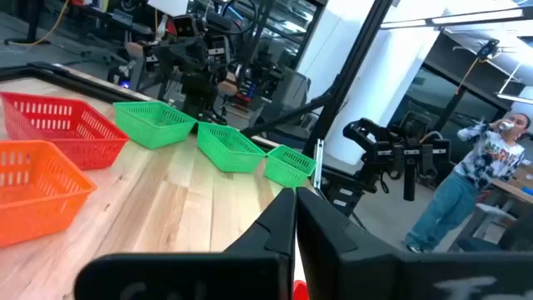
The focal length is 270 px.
Prompt: whats the distance to the orange basket seen at (x=47, y=187) from the gripper fingers
Use centimeters. Return JSON.
Response: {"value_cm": 33.9}

